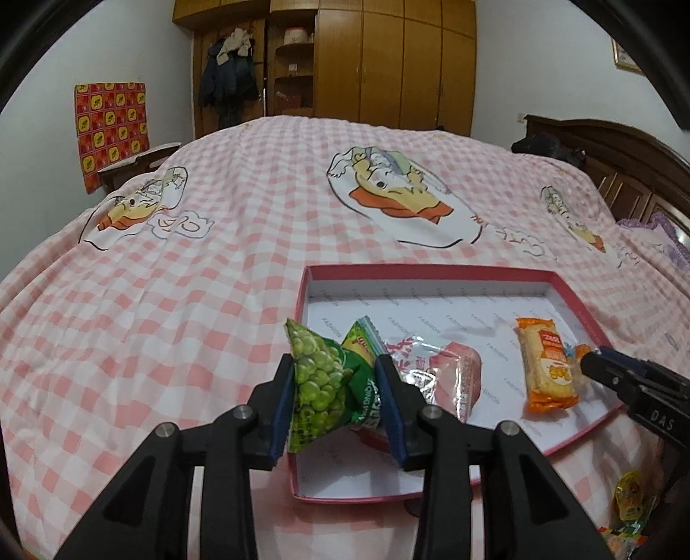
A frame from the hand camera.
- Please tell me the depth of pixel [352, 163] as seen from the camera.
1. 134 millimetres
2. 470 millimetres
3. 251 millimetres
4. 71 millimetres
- 2.
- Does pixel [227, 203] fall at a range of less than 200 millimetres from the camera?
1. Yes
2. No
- 2.
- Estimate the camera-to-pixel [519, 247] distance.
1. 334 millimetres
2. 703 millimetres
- 1.
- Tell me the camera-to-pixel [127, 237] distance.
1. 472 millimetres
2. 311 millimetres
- 2.
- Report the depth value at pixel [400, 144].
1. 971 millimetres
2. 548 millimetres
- 2.
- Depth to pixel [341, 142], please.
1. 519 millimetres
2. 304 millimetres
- 1.
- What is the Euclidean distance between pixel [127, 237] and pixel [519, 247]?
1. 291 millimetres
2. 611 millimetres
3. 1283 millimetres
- 2.
